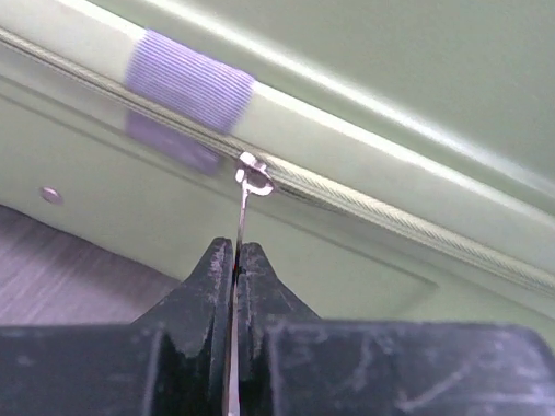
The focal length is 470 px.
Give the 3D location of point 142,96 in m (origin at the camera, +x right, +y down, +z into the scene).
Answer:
(-0.037, -0.030, 0.125)

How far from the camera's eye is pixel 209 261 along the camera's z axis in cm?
12.2

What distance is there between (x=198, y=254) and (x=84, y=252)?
0.07 m

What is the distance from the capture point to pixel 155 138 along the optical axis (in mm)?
147

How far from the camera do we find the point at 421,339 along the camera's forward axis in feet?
0.11

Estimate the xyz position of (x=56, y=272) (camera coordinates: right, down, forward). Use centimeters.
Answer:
(-10.6, 3.1, 21.8)

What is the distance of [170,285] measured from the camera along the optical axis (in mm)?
240

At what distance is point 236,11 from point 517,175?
0.08 metres

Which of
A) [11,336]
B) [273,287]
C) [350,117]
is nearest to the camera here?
[11,336]

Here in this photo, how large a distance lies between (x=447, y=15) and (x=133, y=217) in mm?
138

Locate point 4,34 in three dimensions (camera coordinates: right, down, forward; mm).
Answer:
(-73, -46, 119)

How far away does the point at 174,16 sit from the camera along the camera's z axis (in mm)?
113

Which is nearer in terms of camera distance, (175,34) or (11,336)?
(11,336)

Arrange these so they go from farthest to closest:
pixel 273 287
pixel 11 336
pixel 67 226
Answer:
pixel 67 226
pixel 273 287
pixel 11 336

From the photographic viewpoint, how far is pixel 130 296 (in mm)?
227

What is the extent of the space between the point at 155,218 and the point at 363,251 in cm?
8.2

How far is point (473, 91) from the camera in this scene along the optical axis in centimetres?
11.3

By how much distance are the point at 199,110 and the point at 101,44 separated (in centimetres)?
3.0

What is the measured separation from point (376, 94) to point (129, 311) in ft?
0.53

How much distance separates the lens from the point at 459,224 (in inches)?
5.37

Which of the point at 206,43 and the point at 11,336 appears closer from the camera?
the point at 11,336

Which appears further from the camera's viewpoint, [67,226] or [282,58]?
[67,226]

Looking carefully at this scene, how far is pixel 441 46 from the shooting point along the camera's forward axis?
0.11m
